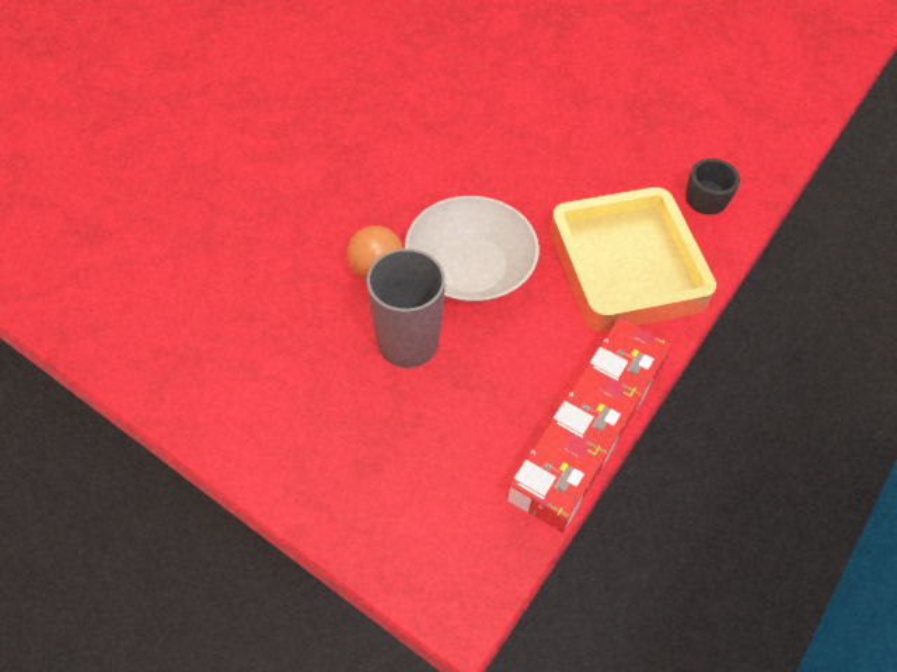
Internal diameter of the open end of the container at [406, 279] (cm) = 4.8
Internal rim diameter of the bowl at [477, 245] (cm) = 9.6
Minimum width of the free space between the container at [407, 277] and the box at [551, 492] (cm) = 9.9
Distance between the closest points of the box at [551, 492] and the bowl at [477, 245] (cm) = 7.2
